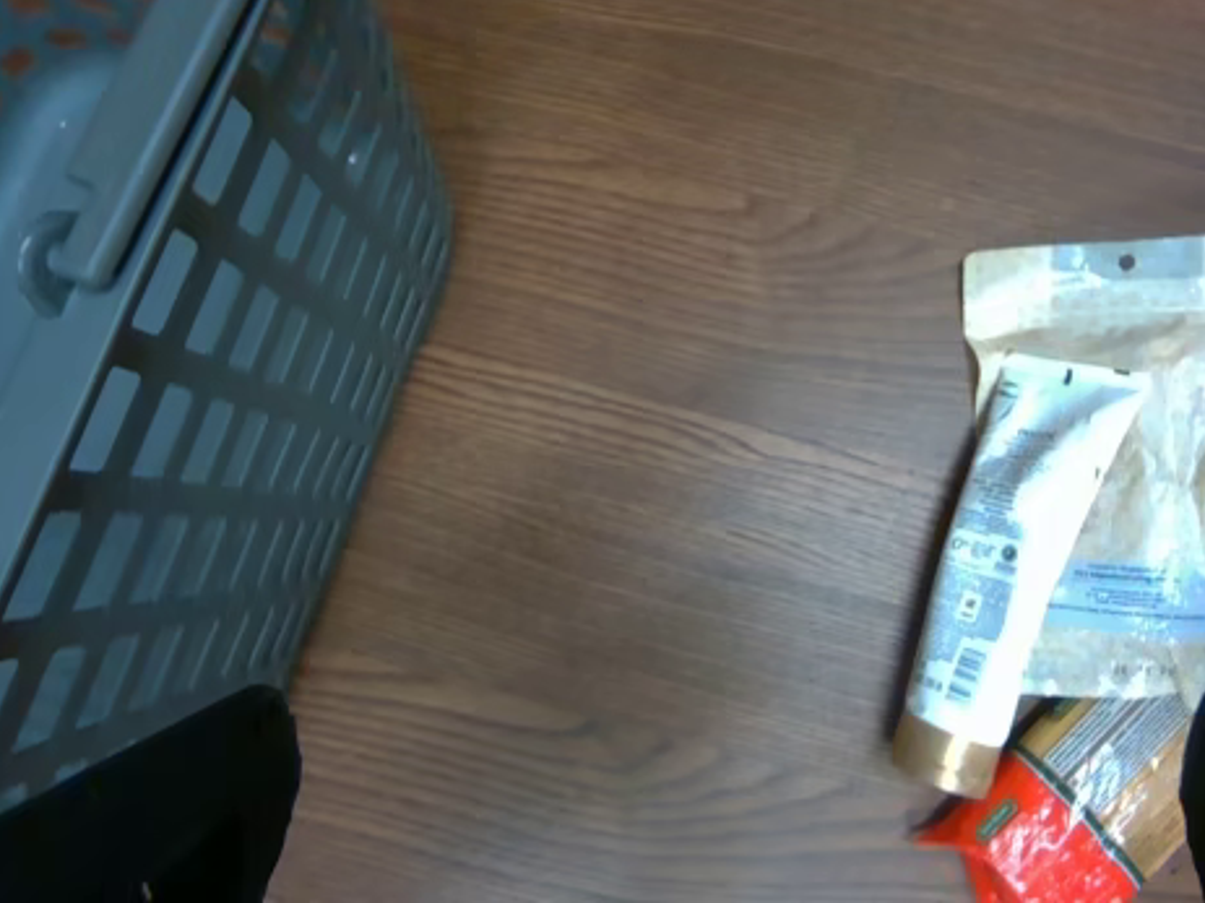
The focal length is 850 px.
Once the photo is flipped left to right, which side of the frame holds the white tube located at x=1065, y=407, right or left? Left.
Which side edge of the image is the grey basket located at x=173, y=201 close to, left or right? Left.
